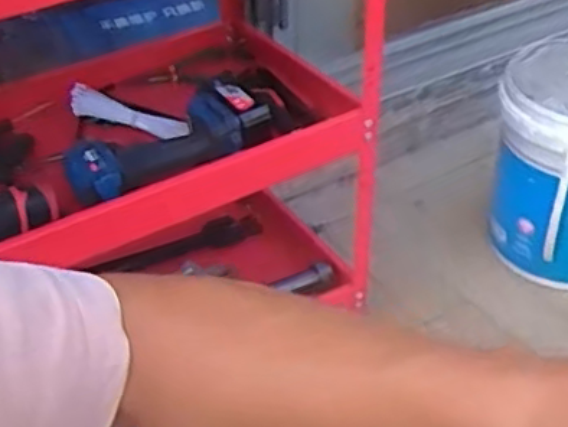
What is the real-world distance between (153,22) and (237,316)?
3.667 ft

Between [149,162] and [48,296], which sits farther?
[149,162]

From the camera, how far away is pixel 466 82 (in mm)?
1626

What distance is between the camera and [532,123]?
1.183m

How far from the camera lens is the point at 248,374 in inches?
13.16

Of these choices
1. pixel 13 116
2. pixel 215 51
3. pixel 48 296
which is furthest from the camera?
pixel 215 51

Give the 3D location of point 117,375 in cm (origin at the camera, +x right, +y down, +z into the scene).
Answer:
(-7.1, 7.0, 34.6)

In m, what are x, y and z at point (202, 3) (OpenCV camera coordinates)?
(-0.142, -0.366, 1.407)

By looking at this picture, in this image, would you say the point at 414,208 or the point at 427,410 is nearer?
the point at 427,410

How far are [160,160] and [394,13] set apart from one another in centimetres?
83.2

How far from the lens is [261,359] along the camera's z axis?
1.099 feet

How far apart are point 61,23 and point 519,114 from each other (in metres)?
0.850

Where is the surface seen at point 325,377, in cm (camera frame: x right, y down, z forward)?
(1.6, 6.5, 32.6)

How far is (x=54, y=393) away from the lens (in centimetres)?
31.8

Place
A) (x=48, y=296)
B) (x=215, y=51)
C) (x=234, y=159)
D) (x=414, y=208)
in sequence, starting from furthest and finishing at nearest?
(x=414, y=208) > (x=215, y=51) > (x=234, y=159) > (x=48, y=296)

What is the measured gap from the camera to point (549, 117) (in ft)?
3.824

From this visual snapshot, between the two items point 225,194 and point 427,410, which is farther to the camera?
point 225,194

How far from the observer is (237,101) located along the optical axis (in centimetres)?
97.3

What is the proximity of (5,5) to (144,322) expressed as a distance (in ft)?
1.362

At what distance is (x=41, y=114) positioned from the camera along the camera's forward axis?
110.2cm

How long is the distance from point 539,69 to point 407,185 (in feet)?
1.227

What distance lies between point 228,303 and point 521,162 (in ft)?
3.234

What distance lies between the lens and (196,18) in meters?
1.399
